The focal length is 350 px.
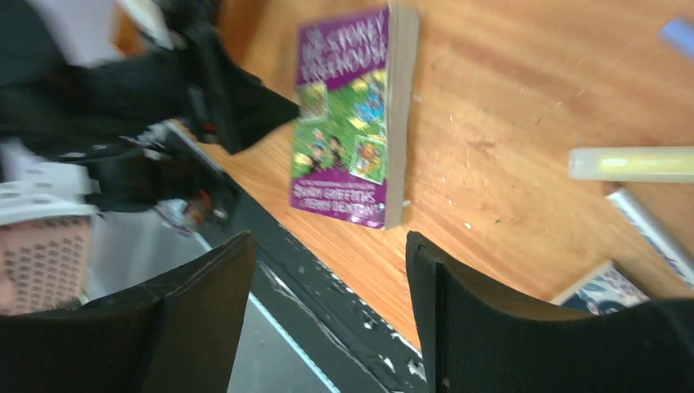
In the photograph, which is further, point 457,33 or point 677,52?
point 457,33

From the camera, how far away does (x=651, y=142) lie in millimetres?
238

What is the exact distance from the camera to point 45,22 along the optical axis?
0.608 ft

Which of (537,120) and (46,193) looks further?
(46,193)

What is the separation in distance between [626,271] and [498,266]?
0.09m

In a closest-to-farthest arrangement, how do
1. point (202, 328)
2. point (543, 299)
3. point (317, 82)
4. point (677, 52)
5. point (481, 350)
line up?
1. point (481, 350)
2. point (202, 328)
3. point (677, 52)
4. point (543, 299)
5. point (317, 82)

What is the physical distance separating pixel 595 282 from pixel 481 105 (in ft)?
0.52

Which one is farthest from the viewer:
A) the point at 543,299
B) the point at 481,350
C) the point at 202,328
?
the point at 543,299

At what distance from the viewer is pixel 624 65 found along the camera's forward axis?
243 millimetres

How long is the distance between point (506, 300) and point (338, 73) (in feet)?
1.01

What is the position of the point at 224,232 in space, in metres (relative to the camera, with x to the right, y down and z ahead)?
(-0.171, 0.054, 0.505)

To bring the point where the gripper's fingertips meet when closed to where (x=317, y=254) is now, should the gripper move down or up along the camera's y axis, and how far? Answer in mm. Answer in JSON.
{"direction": "down", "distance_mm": 51}

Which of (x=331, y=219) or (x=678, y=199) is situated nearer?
(x=678, y=199)

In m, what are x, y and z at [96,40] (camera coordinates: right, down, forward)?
(-0.429, -0.267, 0.603)

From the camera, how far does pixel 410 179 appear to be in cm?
34.2

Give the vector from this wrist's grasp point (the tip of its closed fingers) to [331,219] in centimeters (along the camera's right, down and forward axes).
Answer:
(-0.7, 0.9, 25.1)

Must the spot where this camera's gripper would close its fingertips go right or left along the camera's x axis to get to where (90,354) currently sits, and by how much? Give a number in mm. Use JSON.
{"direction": "left", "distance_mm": 32}

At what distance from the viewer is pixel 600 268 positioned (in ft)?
0.84

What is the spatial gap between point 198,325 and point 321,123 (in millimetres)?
296

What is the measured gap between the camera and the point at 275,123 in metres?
0.32

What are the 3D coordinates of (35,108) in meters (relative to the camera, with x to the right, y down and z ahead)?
(-0.177, -0.049, 0.200)

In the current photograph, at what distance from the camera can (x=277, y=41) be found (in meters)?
0.42

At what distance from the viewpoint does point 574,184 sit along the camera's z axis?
0.870 ft

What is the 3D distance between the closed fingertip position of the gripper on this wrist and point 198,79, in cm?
19.2

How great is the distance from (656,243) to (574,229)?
4.8cm

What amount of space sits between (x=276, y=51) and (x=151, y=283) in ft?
1.28

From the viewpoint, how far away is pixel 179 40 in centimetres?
25.4
